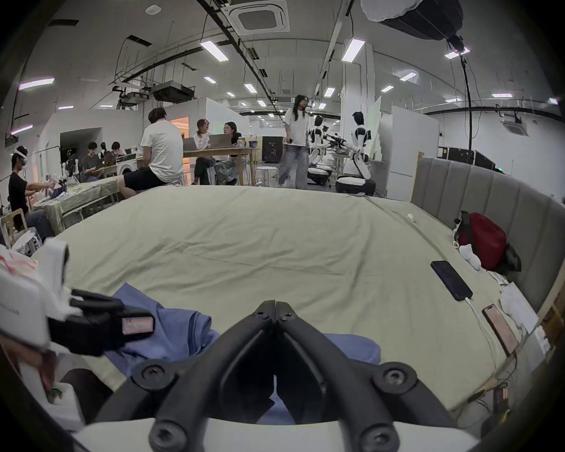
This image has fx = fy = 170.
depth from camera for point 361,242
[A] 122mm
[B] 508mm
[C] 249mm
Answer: B
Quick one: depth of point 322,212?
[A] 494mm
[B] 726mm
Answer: B
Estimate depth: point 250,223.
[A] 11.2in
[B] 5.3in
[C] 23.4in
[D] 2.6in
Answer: C
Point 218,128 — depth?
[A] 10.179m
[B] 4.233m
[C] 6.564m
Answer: C
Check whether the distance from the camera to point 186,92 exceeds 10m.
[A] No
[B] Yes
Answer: A
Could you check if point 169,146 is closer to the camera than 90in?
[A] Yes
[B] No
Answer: A
